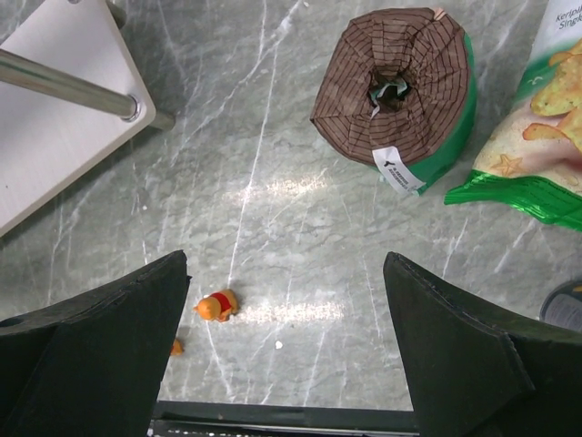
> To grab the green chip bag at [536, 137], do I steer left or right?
Right.
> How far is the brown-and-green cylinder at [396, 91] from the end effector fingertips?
About 19.6 centimetres.
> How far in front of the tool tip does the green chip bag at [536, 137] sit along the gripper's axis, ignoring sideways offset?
About 13.0 centimetres.
